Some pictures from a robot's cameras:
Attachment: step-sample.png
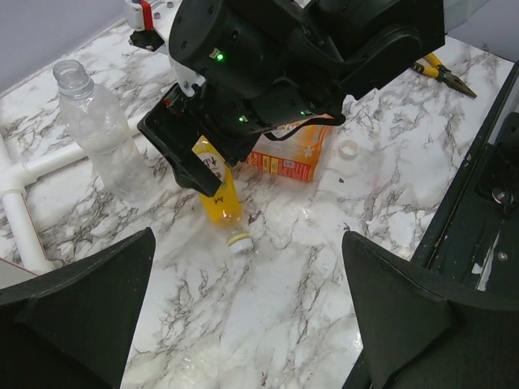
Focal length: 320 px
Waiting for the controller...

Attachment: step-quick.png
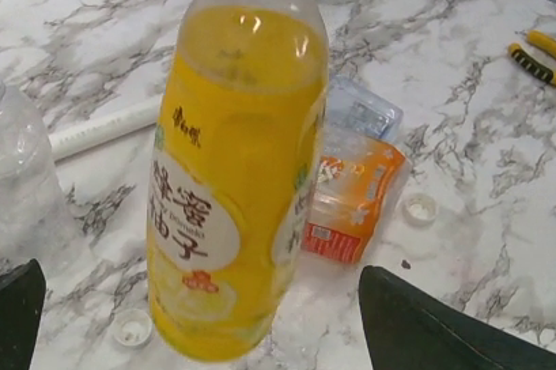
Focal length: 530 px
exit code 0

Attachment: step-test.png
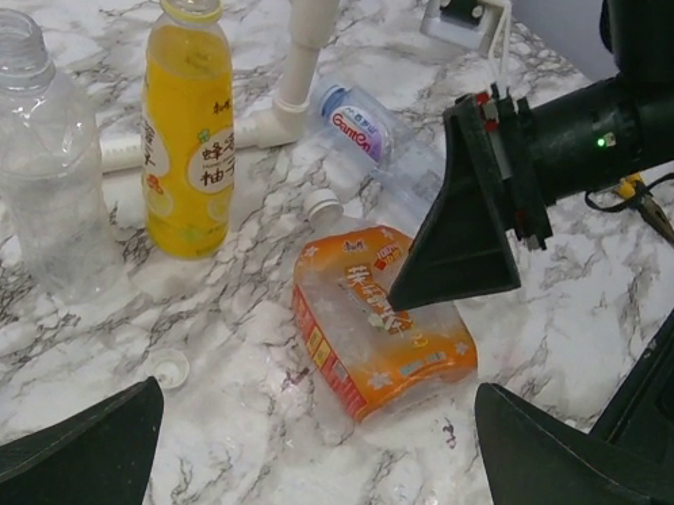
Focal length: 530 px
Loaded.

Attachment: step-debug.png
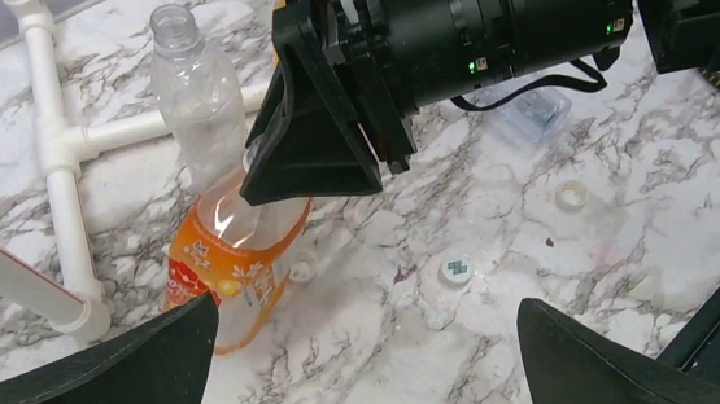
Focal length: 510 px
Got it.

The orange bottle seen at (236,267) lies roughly 17.6 centimeters from the fingertips.
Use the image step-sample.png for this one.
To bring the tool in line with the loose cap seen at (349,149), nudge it right.
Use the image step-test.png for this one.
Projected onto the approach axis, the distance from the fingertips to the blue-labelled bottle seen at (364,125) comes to 37.2 centimeters.
